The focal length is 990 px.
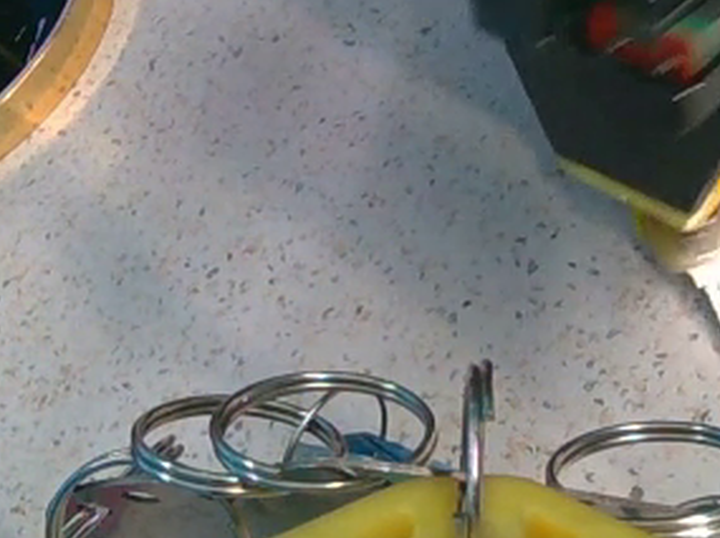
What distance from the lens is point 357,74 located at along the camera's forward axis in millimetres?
348

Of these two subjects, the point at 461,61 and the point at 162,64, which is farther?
the point at 162,64

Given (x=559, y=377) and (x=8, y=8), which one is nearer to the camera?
(x=559, y=377)

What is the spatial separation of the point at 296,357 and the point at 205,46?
0.158m

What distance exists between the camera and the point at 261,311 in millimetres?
316

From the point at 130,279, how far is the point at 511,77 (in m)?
0.149

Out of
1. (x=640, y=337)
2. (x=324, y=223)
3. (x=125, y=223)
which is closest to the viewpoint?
(x=640, y=337)

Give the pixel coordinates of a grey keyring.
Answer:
[473,415]

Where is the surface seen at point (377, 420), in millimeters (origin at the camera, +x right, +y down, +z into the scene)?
(5, 41, 274)

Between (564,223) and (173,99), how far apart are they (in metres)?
0.182

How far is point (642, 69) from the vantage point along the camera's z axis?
0.488ft

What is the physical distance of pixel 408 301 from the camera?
0.289 metres

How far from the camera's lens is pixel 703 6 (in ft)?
0.466

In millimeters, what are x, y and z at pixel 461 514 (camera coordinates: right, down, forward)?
(9, 20, 84)

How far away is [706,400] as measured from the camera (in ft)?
0.763

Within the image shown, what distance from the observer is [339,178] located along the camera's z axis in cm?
32.7

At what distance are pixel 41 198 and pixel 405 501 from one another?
0.341m

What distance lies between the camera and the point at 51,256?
1.243 feet
